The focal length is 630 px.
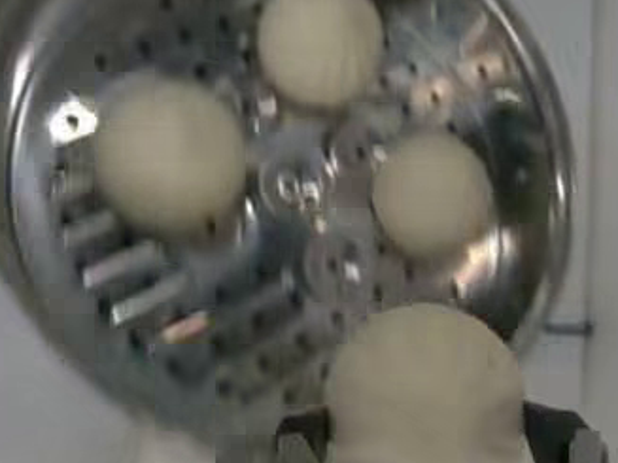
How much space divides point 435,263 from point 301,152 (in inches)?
4.01

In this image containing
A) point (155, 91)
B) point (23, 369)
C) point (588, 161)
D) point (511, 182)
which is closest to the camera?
point (155, 91)

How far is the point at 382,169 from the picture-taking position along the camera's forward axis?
1.198 ft

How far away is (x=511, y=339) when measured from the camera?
0.313 metres

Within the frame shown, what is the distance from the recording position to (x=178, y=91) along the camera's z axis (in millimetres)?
319

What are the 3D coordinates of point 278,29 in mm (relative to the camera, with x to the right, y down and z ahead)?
(-15, -108, 351)

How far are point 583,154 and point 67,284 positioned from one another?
475 millimetres

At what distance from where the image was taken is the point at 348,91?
0.363 metres

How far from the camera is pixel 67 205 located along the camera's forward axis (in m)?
0.330

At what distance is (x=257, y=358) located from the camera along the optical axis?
34.0cm

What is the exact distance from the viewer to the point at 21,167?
31.4 cm

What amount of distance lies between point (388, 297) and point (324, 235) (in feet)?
0.172

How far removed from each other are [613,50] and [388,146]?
1.210 feet

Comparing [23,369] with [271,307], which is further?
[23,369]

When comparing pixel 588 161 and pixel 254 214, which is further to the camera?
pixel 588 161

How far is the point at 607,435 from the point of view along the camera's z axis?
495 mm

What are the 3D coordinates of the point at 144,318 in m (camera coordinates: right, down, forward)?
(-0.081, 0.044, 0.329)

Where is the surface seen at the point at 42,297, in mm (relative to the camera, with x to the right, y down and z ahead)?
(-109, 28, 278)

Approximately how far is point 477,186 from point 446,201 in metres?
0.022

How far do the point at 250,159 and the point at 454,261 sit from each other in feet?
0.431

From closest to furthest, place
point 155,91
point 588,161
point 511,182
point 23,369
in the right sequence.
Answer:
point 155,91 → point 511,182 → point 23,369 → point 588,161

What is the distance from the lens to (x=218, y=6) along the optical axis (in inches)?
14.96

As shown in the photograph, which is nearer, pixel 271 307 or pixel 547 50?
pixel 271 307
